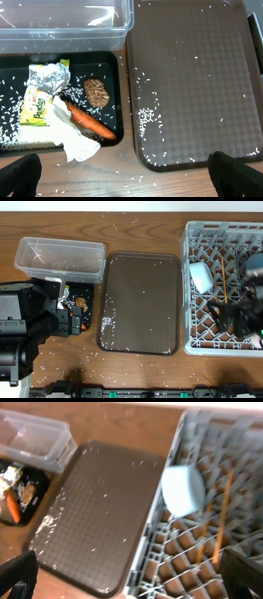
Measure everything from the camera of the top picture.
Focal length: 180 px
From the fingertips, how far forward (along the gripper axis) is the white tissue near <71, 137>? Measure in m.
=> 0.164
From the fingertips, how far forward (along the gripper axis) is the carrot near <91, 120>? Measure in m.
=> 0.218
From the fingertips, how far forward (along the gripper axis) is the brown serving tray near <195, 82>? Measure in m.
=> 0.303
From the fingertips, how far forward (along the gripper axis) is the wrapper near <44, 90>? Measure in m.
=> 0.249
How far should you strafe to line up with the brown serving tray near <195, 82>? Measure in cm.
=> right by 15.7
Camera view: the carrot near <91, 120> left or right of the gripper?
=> left
